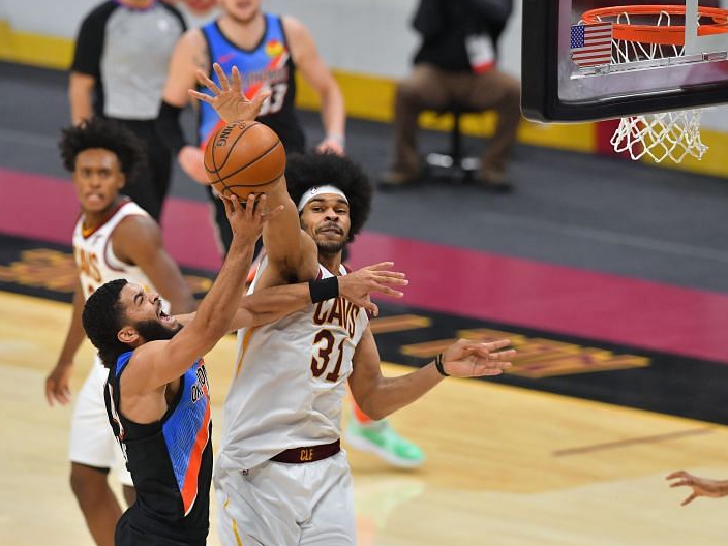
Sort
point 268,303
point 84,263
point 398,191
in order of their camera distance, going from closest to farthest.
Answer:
point 268,303 → point 84,263 → point 398,191

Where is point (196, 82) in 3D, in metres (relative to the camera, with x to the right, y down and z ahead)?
(-0.81, -0.93, 15.50)

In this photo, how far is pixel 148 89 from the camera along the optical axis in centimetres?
1768

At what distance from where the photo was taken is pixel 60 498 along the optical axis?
46.0 feet

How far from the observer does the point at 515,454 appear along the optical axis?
15534 millimetres

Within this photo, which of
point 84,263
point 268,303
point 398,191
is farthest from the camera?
point 398,191

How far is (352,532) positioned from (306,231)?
0.95m

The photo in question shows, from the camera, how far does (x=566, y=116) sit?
8.93 meters

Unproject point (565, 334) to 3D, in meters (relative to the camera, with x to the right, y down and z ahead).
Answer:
(1.21, 0.37, 19.18)

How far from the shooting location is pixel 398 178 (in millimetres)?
26204

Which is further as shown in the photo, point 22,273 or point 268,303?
point 22,273

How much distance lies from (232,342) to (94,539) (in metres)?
6.60

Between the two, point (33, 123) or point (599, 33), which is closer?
point (599, 33)

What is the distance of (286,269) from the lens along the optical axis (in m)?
9.57

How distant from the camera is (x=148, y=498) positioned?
9.37m

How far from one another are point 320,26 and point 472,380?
1358 cm

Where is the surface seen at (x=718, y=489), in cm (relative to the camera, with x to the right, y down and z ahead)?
(116, 71, 1043)

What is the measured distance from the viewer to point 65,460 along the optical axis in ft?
49.0

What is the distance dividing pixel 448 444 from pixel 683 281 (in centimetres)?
626

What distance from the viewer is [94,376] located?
39.8 ft

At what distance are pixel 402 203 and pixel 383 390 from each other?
15196 millimetres

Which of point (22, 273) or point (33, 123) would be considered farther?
point (33, 123)

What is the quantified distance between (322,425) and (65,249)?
39.9 feet
